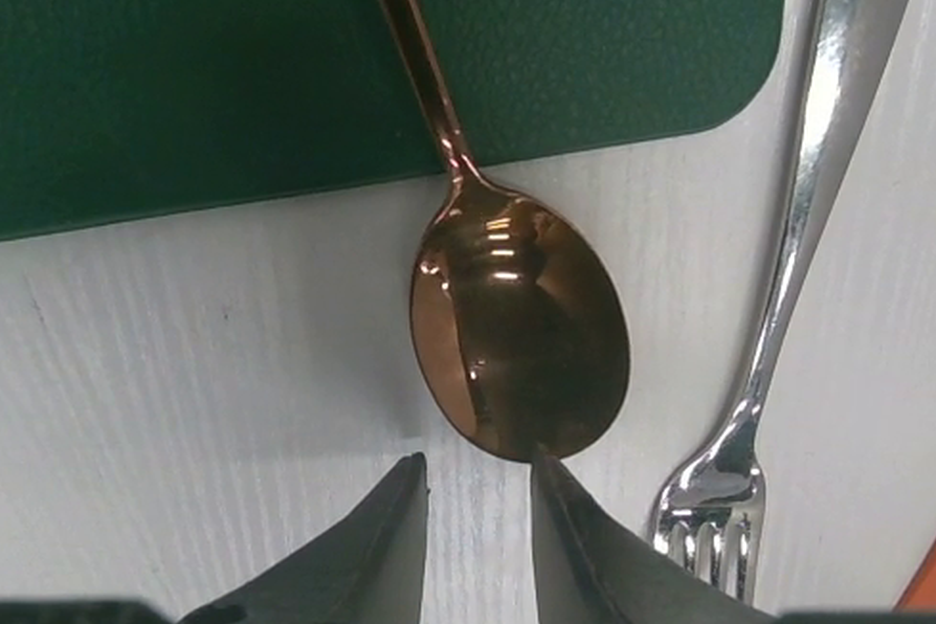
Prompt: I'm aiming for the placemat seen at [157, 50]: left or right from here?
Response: Left.

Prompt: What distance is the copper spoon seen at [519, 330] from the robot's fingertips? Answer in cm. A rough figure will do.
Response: 3cm.

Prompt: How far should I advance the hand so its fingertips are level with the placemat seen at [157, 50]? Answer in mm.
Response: 31mm.

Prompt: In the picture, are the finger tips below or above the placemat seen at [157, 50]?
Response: Below.

